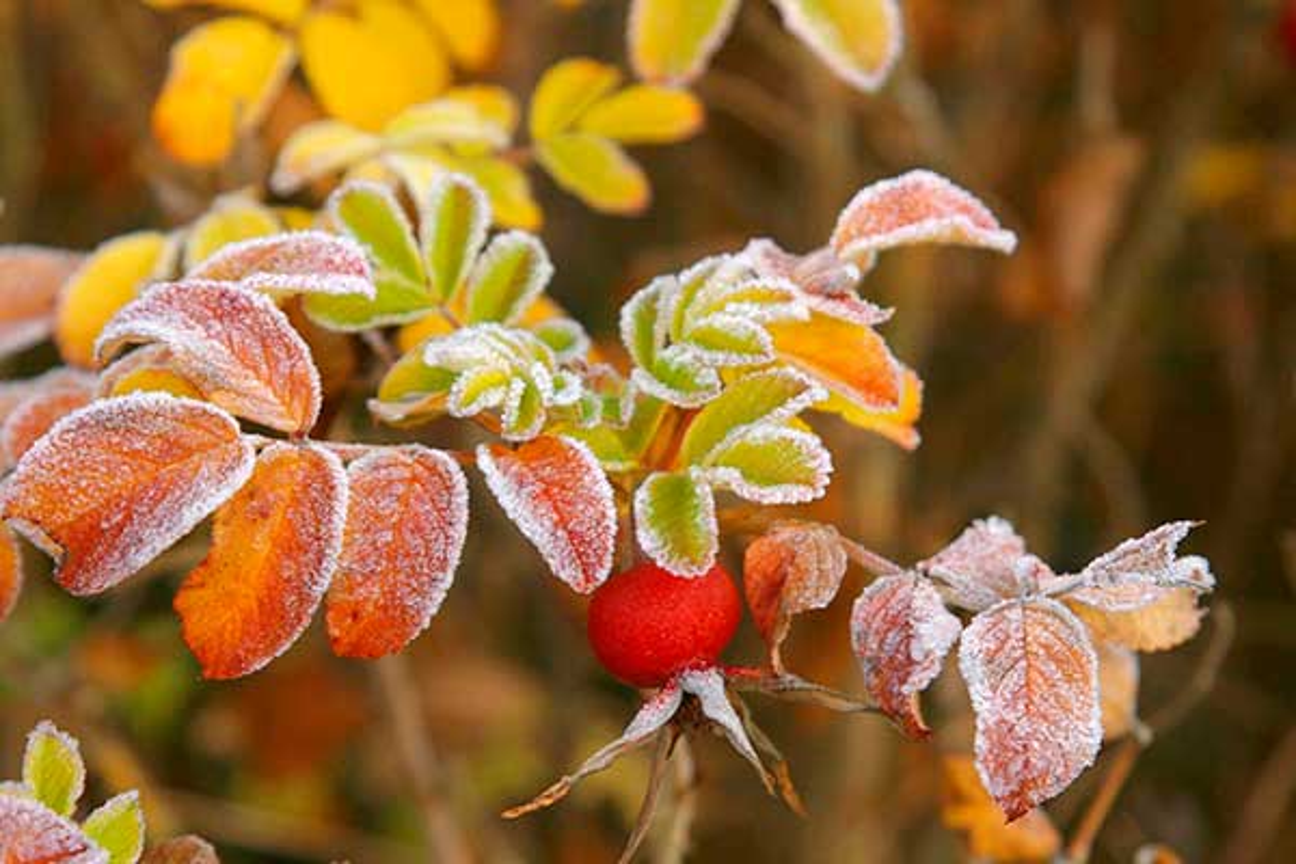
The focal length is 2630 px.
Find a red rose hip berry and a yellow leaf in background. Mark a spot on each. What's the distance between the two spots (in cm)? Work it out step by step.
Red rose hip berry: pixel (662, 623), depth ≈ 36.4 cm
Yellow leaf in background: pixel (219, 87), depth ≈ 48.8 cm
Offset across the image ≈ 12.2 cm
Depth offset = 48.8 − 36.4 = 12.4 cm
Straight-line distance = √(offset across the image² + depth offset²) = √(12.2² + 12.4²) = 17.4 cm
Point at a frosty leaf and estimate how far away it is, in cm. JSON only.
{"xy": [266, 562], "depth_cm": 35.4}
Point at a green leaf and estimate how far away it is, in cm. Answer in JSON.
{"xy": [748, 409], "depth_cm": 37.0}
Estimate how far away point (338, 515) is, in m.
0.35
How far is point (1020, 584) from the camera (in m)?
0.36
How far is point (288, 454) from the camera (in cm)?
36.3
